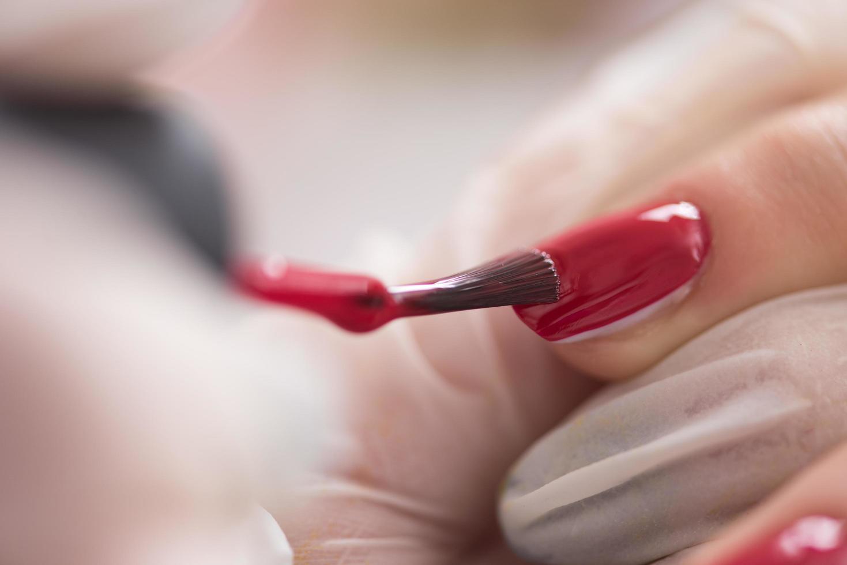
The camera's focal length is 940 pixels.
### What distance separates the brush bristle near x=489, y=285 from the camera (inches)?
Looks like 2.5 inches.

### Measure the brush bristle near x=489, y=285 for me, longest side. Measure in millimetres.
It's 11 millimetres long.

